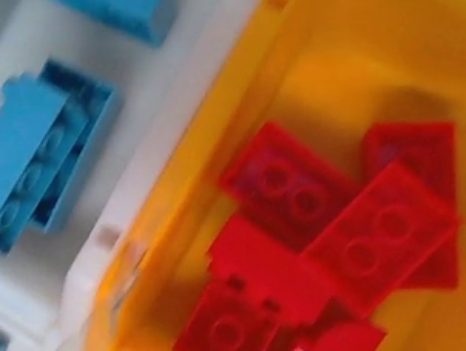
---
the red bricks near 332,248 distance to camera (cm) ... 22
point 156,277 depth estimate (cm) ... 22
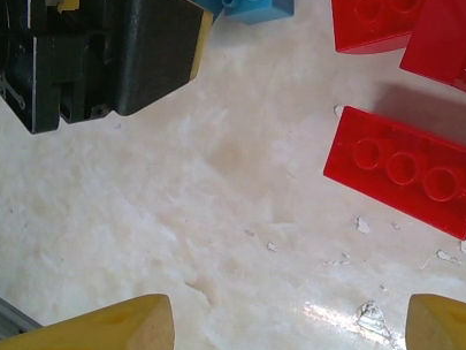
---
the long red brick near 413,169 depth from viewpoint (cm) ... 17
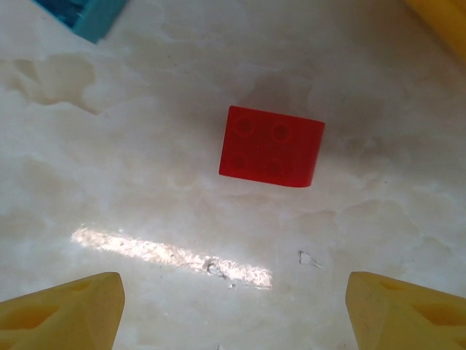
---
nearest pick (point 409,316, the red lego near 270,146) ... point 409,316
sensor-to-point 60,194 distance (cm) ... 15
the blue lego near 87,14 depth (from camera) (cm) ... 12
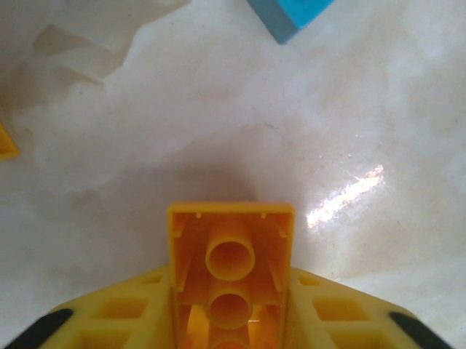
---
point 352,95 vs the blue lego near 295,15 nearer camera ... blue lego near 295,15
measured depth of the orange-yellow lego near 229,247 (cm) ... 8
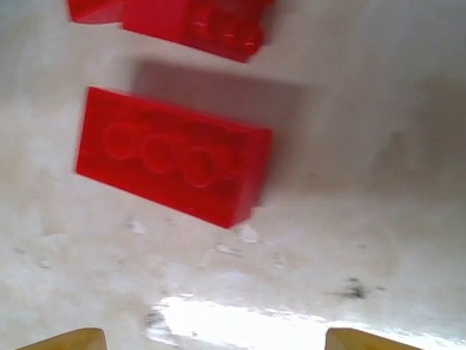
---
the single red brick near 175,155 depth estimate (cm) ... 15
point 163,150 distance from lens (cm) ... 15
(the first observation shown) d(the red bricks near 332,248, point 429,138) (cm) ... 6
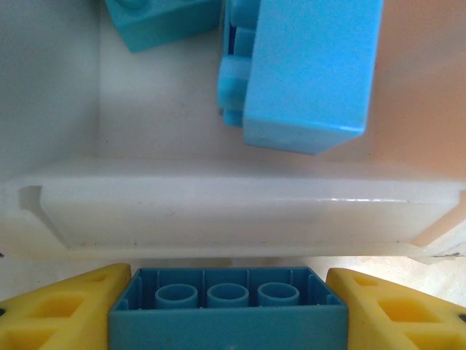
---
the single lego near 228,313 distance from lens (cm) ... 7
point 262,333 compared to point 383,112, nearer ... point 262,333
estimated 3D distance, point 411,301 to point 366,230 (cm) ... 2
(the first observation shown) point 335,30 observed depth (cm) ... 25
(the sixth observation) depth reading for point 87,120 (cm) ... 9
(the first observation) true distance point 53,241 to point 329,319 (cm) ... 12
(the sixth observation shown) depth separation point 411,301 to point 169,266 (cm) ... 3
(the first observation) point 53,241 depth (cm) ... 26
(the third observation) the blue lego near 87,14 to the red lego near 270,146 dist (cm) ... 9
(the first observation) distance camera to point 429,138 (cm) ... 24
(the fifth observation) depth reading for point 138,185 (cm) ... 16
